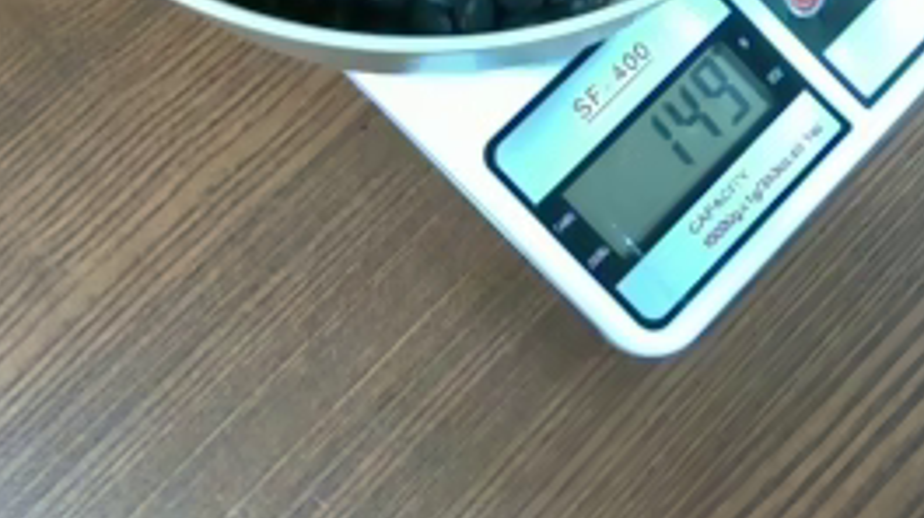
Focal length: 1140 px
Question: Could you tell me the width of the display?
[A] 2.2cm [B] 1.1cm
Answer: A

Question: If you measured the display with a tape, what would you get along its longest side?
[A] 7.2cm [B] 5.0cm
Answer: B

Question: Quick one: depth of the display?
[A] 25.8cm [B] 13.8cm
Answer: A

